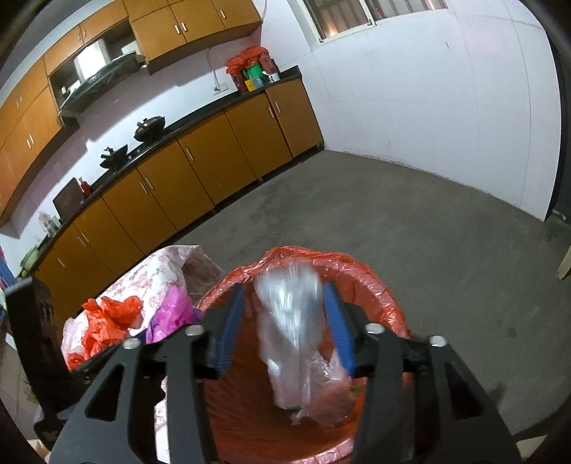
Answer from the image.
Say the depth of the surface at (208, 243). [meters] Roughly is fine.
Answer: 1.48 m
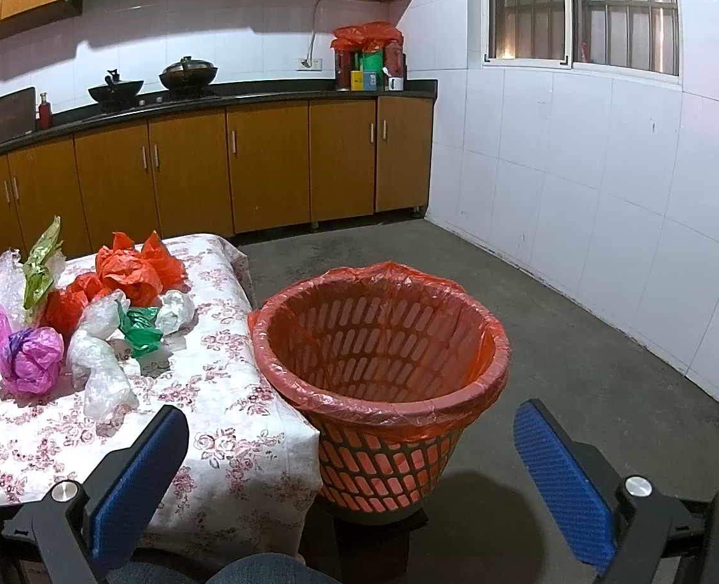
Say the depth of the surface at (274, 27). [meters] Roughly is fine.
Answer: 2.00 m
